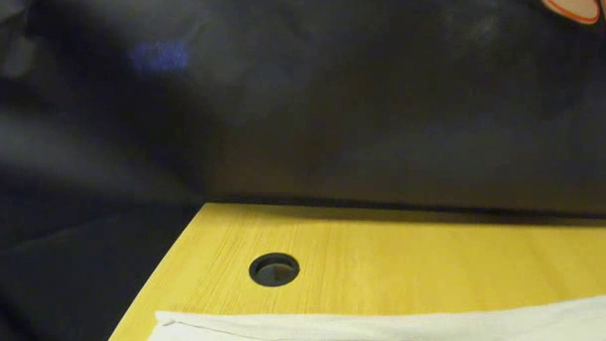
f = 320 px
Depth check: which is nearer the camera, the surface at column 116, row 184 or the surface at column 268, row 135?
Going with the surface at column 268, row 135.
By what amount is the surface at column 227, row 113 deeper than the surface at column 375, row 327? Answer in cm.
Roughly 8.1 centimeters farther from the camera.
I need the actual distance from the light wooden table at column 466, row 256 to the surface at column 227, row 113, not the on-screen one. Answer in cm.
Best guess: 30.6 centimeters.
